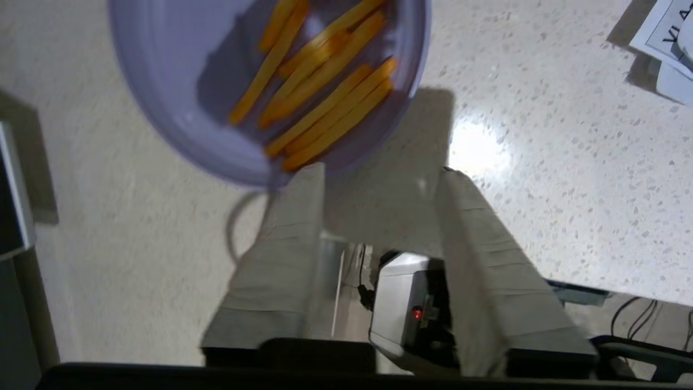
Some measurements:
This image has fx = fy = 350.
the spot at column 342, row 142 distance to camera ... 23.8cm
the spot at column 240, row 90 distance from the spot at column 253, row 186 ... 6.9cm
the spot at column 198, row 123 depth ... 24.7cm
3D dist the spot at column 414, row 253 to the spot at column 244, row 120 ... 15.9cm
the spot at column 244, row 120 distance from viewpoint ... 25.0cm
